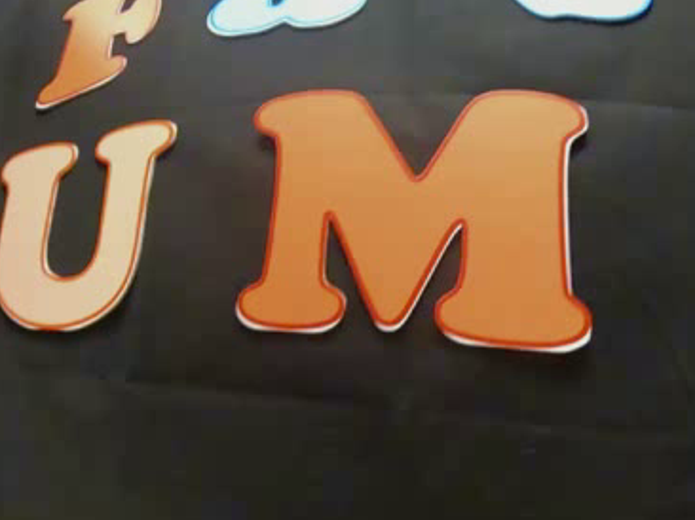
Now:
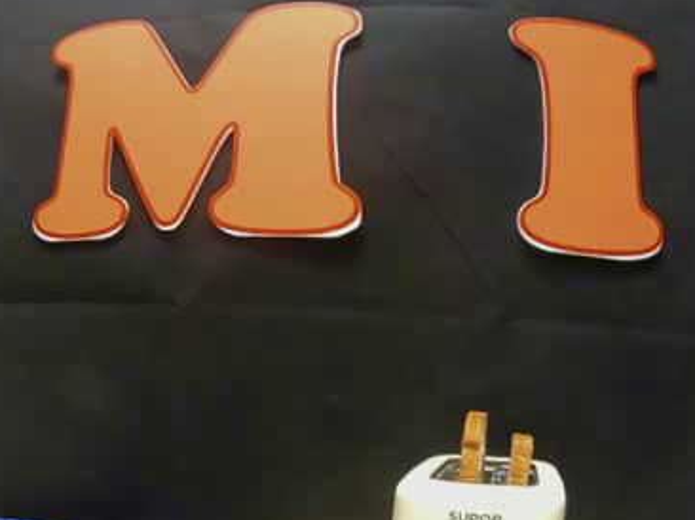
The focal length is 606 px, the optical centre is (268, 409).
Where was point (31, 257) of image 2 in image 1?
[229, 340]
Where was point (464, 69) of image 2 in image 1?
[679, 174]
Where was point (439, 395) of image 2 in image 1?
[642, 509]
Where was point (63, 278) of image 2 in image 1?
[263, 365]
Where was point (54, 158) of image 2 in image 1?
[261, 237]
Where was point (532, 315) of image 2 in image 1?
out of view
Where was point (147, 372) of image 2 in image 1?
[355, 471]
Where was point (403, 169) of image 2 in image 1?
[628, 282]
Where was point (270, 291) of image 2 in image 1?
[493, 398]
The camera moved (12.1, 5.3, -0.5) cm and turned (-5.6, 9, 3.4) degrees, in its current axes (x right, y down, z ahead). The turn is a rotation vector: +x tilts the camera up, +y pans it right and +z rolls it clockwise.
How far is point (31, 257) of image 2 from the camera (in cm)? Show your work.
Match in image 1: (229, 340)
Lens distortion: too large to triangulate
Depth ≈ 63.7 cm
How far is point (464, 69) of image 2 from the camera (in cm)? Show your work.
Match in image 1: (679, 174)
Lens distortion: too large to triangulate
Depth ≈ 48.2 cm
